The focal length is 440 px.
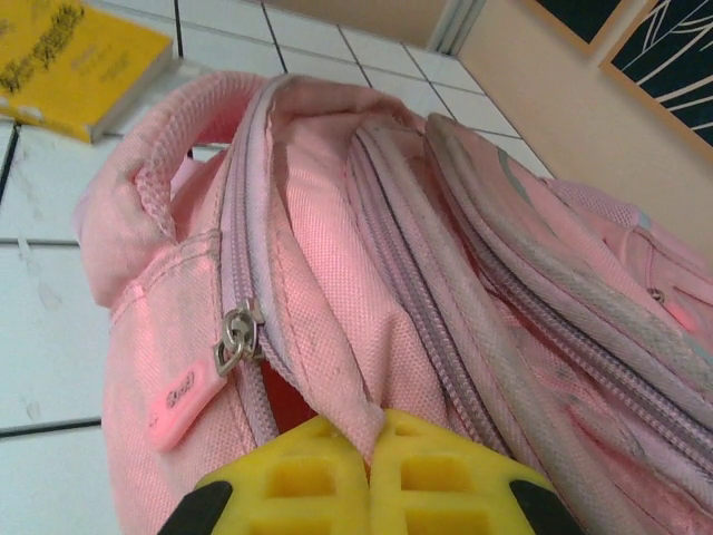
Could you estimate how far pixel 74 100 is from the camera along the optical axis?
11.26 inches

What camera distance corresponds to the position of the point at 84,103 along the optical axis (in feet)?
0.944

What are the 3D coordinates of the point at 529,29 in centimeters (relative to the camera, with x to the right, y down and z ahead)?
(23.4, -32.6, 58.7)

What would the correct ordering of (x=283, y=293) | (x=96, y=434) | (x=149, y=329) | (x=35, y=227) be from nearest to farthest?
(x=283, y=293), (x=149, y=329), (x=96, y=434), (x=35, y=227)

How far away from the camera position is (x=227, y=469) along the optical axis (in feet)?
0.220

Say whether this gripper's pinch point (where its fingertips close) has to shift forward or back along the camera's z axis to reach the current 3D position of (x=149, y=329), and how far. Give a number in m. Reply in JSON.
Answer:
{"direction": "forward", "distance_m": 0.021}

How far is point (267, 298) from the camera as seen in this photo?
0.092 metres

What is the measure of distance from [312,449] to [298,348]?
0.062ft

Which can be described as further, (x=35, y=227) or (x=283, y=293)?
(x=35, y=227)

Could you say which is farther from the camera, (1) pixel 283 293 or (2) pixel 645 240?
(2) pixel 645 240

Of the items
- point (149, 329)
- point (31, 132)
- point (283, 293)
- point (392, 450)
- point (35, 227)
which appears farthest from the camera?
point (31, 132)

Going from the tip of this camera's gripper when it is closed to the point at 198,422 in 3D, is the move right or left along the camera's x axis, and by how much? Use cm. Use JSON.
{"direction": "left", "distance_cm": 3.8}

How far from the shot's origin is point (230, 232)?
107 millimetres

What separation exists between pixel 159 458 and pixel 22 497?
97mm

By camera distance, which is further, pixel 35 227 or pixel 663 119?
pixel 663 119

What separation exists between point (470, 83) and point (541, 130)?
0.413 ft

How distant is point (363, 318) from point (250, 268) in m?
0.028

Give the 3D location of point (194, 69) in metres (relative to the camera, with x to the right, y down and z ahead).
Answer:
(-0.142, -0.178, 0.383)

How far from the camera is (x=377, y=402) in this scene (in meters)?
0.088

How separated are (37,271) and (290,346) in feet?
0.641

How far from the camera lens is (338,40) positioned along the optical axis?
54.3 centimetres

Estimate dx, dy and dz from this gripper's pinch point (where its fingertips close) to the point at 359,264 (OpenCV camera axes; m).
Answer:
(-0.001, -0.036, 0.011)

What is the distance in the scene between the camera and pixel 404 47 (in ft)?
2.021

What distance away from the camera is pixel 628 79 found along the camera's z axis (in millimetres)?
470

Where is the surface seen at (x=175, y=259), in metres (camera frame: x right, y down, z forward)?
(-0.047, -0.003, 0.114)

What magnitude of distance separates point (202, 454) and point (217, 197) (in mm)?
63

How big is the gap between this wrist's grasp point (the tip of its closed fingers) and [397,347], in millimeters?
20
